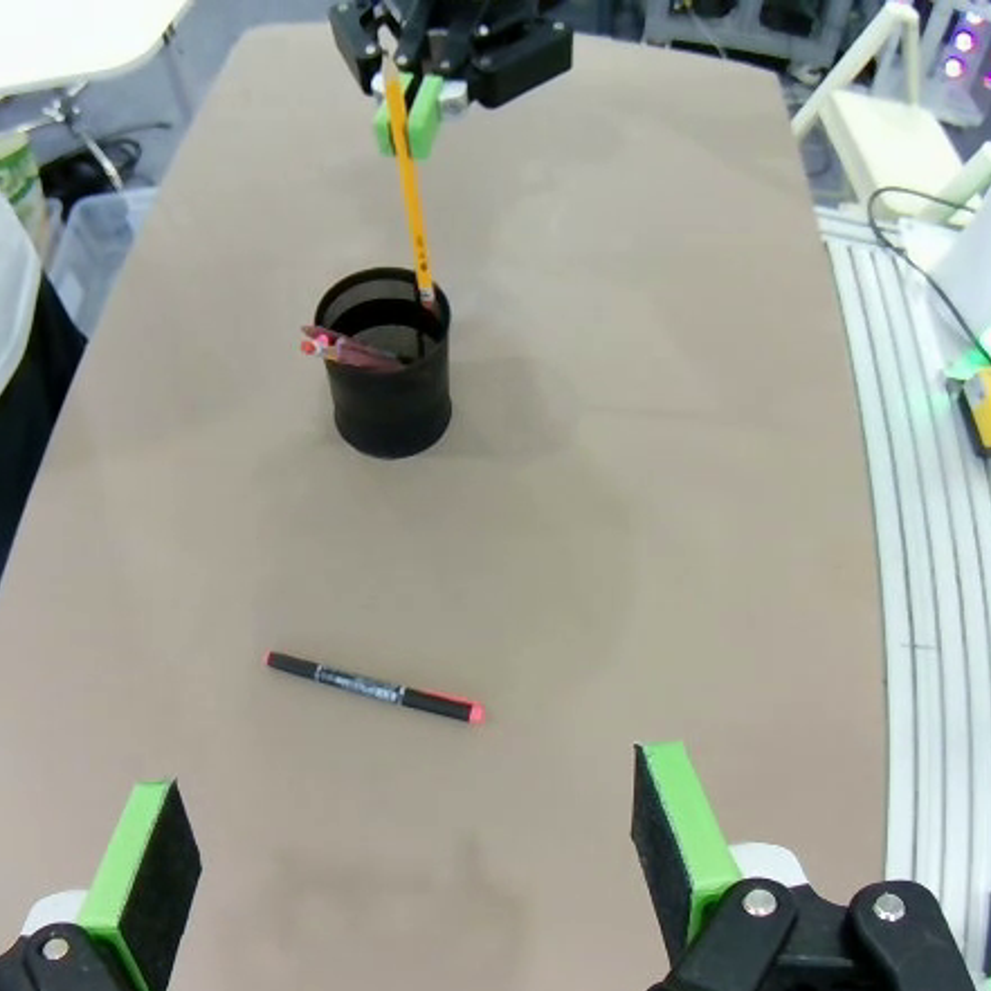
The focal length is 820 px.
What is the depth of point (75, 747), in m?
0.484
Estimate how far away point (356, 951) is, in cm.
42.7
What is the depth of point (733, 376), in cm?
56.4
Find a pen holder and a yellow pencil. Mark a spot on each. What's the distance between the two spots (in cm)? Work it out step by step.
Pen holder: at (392, 414), depth ≈ 50.6 cm
Yellow pencil: at (398, 88), depth ≈ 35.9 cm
Offset in the image plane ≈ 14.2 cm
Depth offset = 50.6 − 35.9 = 14.7 cm
Straight-line distance = √(offset in the image plane² + depth offset²) = √(14.2² + 14.7²) = 20.4 cm
